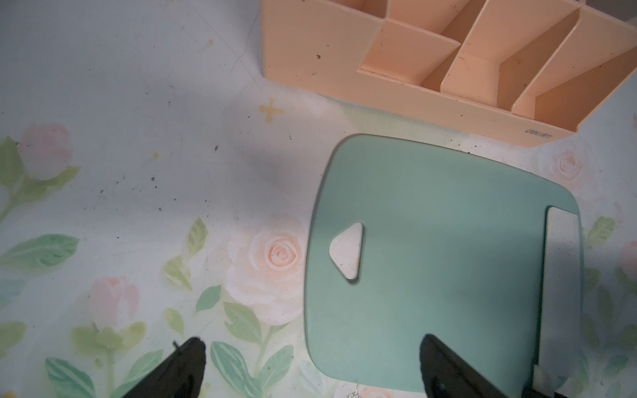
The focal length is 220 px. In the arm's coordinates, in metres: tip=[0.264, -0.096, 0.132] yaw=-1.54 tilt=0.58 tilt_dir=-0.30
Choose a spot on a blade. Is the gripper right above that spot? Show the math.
Blade: at (559, 276)
Going straight down, the gripper lands at: (288, 269)
Offset right in the image ≈ 0.336 m
Offset up in the image ≈ -0.020 m
Image right, in the arm's axes = (cos(yaw), sin(yaw)) = (cos(-1.54), sin(-1.54)) = (0.031, -1.000)
Image up, in the arm's axes = (-sin(yaw), cos(yaw)) = (1.000, 0.031)
Move = offset right × image right + offset up × image up = 0.336 × (0.031, -1.000) + (-0.020) × (1.000, 0.031) = (-0.010, -0.337) m
New position = tip + move = (0.264, -0.096) + (-0.010, -0.337) = (0.254, -0.433) m
Length of the move = √((-0.010)² + (-0.337)²) = 0.337 m
Lined up (within 0.02 m)? 0.337 ≥ 0.02, so no
